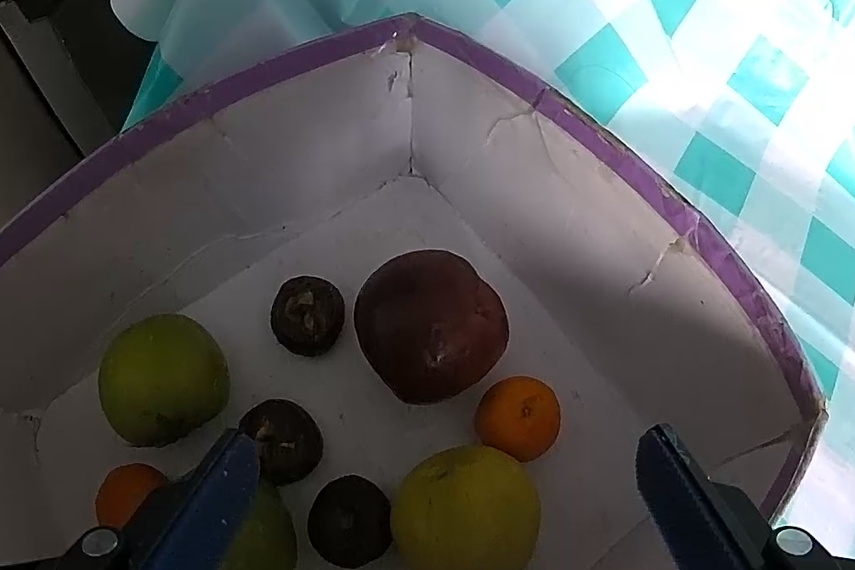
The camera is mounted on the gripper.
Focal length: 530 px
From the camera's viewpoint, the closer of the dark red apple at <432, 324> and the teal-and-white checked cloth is the dark red apple.
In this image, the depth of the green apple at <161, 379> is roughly 205 mm.
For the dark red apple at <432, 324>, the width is 62 mm.
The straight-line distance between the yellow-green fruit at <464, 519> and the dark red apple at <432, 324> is 82 mm.
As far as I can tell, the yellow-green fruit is 187 mm from the camera.
